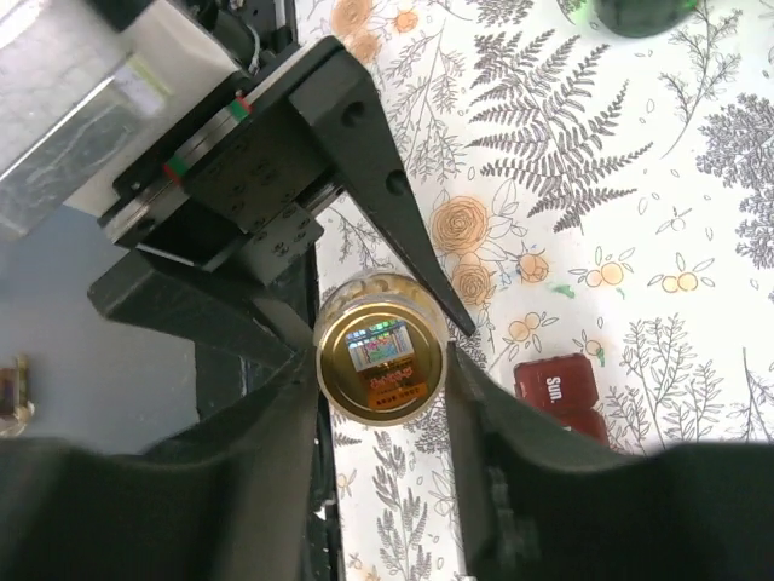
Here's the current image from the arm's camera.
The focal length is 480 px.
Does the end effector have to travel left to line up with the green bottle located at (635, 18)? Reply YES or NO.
NO
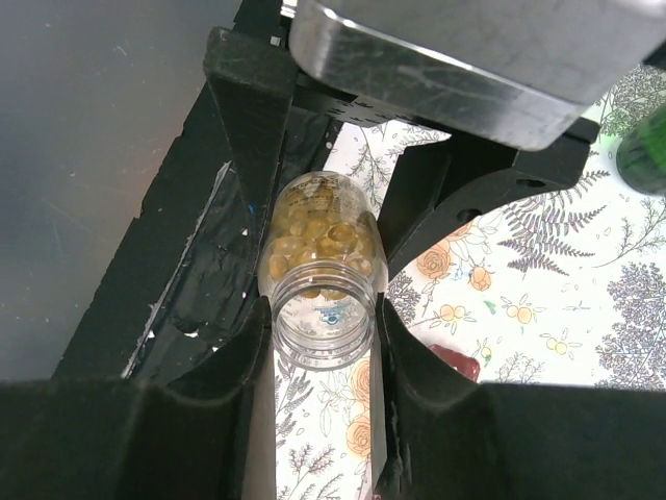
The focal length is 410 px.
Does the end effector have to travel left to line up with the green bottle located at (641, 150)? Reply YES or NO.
NO
